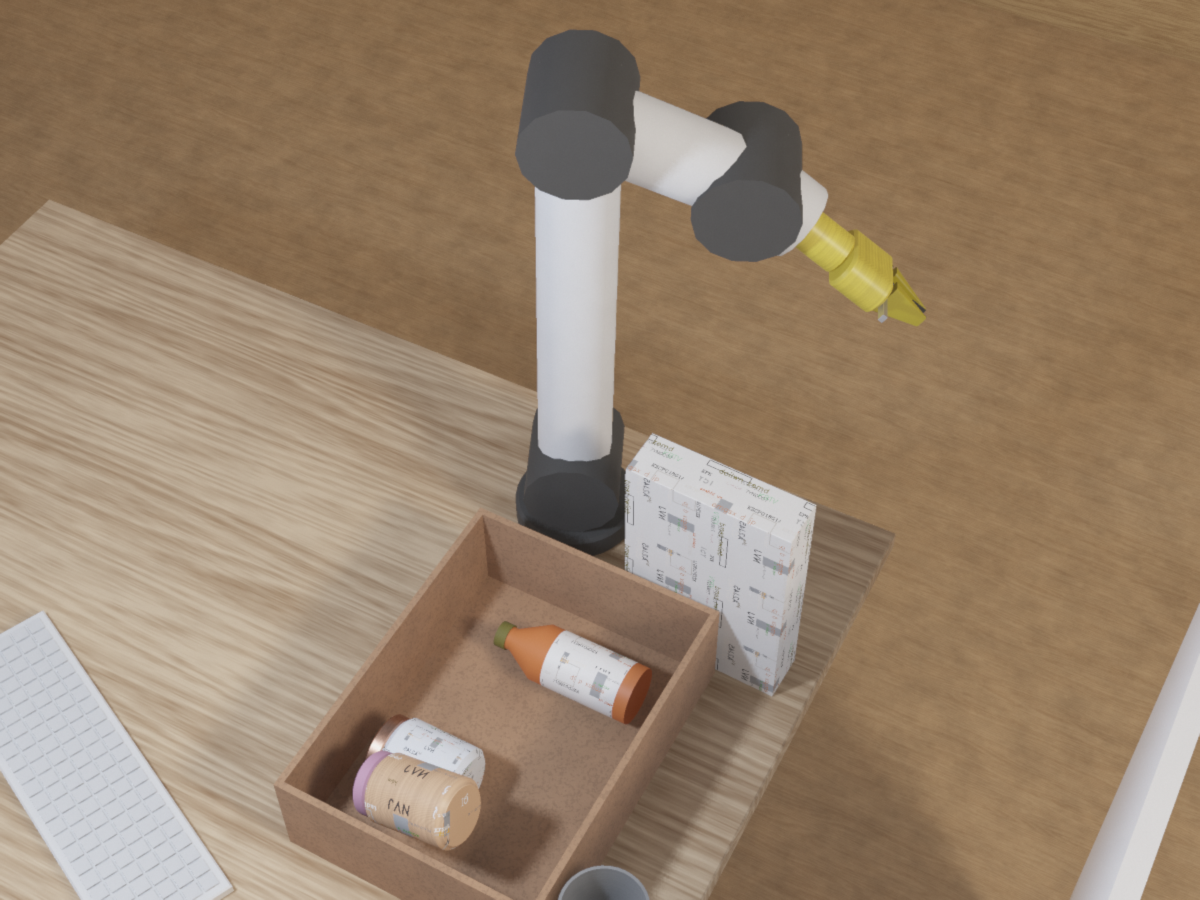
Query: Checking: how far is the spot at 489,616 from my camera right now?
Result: That's 6.7 feet.
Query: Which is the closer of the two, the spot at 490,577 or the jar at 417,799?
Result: That's the jar at 417,799.
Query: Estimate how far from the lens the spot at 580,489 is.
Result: The spot at 580,489 sits about 6.6 feet away.
